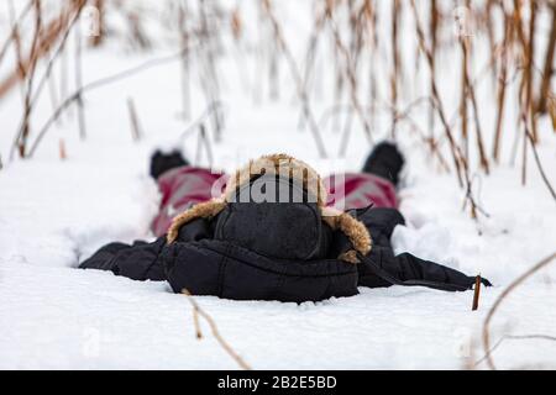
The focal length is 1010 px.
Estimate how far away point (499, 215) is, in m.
2.30
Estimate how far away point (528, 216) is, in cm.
224.2
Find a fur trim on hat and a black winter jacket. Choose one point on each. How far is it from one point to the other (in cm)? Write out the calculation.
Fur trim on hat: pixel (293, 173), depth ≈ 192.4 cm
Black winter jacket: pixel (269, 272), depth ≈ 185.2 cm
Offset across the image ≈ 18.9 cm
Depth offset = 192.4 − 185.2 = 7.2 cm
Distance = √(offset across the image² + depth offset²) = √(18.9² + 7.2²) = 20.2 cm
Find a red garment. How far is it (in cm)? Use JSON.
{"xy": [214, 185], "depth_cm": 260.1}
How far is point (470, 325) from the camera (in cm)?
174.2
